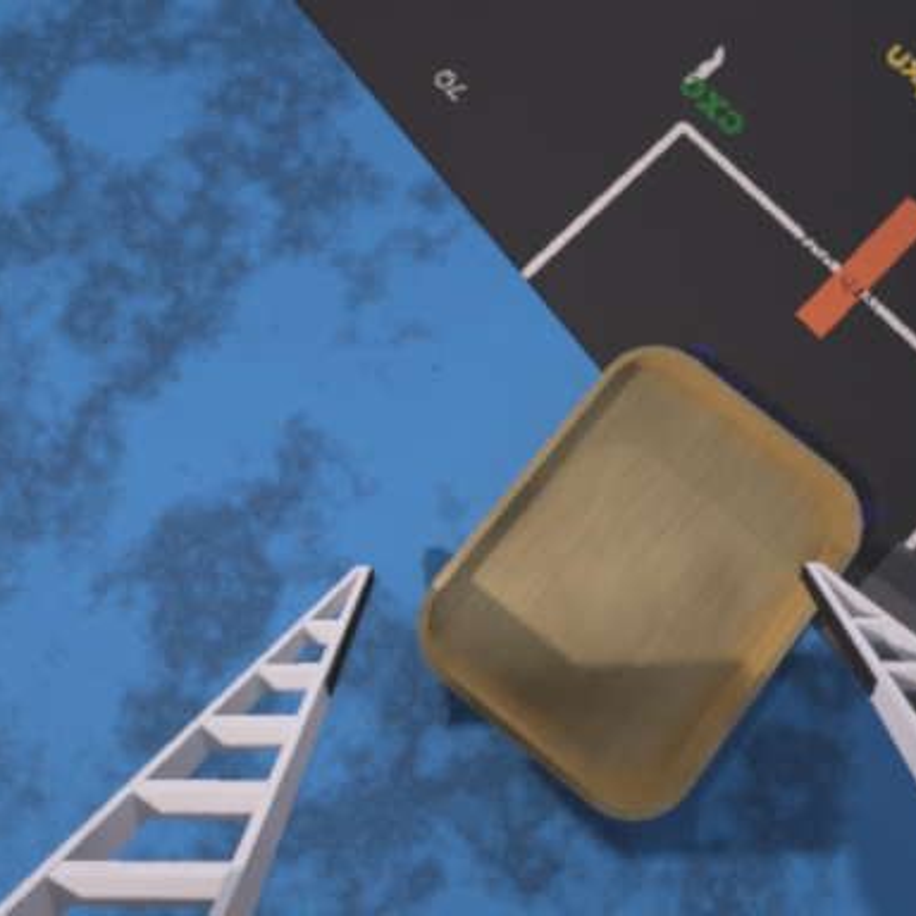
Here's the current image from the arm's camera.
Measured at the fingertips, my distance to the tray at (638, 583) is 0.030 m.
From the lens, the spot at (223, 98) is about 0.188 m away.
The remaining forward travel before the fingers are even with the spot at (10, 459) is 0.029 m.
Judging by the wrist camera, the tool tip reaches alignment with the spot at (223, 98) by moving up.
